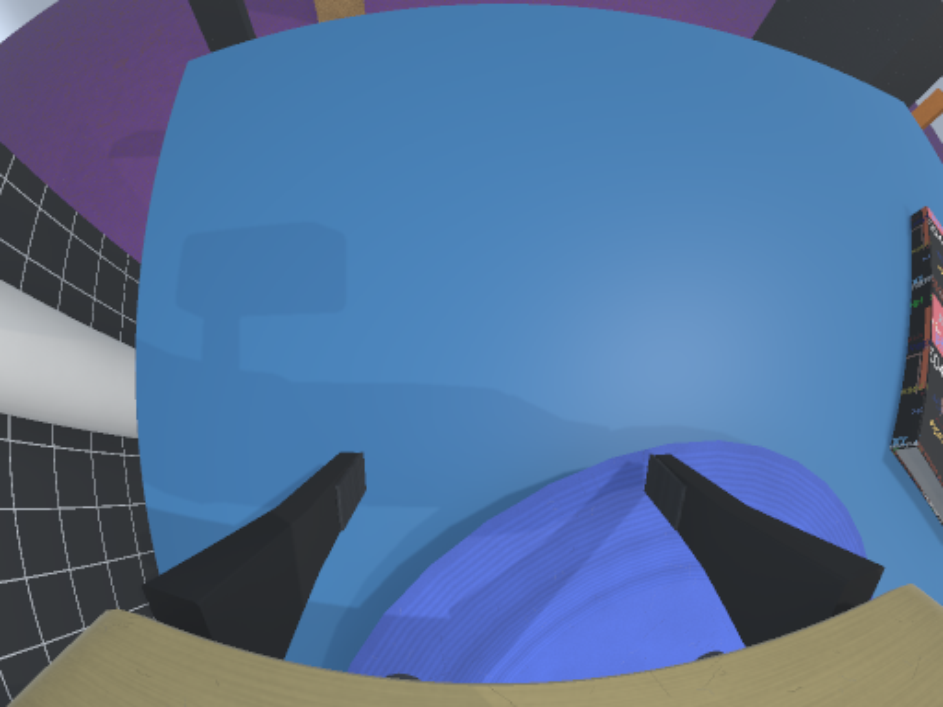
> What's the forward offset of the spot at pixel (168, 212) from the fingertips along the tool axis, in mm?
46mm
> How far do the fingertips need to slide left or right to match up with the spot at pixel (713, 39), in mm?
right: 173mm
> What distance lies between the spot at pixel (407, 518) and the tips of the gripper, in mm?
40mm
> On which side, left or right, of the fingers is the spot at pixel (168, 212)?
left
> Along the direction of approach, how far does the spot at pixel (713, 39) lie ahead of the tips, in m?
0.146m
